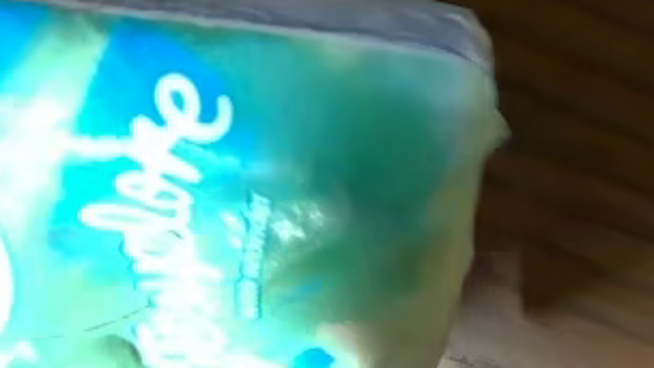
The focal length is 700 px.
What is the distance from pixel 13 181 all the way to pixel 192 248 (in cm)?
2.2

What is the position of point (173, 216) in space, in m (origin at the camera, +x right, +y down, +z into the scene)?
(-0.018, 0.004, 0.086)

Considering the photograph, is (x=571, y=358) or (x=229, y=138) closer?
(x=229, y=138)

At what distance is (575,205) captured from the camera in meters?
0.099

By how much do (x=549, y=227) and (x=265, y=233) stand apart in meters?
0.043

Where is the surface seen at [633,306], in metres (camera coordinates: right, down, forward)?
(0.047, 0.019, 0.102)

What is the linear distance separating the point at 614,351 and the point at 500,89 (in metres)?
0.046

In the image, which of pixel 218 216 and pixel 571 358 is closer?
pixel 218 216

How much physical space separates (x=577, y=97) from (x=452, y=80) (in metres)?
0.027

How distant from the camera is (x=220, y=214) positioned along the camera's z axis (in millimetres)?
85

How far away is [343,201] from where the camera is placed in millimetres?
83

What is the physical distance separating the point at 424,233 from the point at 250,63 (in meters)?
0.029

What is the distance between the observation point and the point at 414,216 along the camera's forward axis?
0.274 ft

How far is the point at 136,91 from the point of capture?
0.079 meters

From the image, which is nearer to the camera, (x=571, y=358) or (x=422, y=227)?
(x=422, y=227)

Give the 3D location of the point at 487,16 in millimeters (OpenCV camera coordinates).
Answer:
(22, -23, 95)

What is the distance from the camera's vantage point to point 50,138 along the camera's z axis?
8.3 cm

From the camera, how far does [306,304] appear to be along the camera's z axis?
9.0 cm

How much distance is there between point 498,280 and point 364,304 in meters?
0.027

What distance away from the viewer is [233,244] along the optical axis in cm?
8.7

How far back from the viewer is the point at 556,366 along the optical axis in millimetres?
107
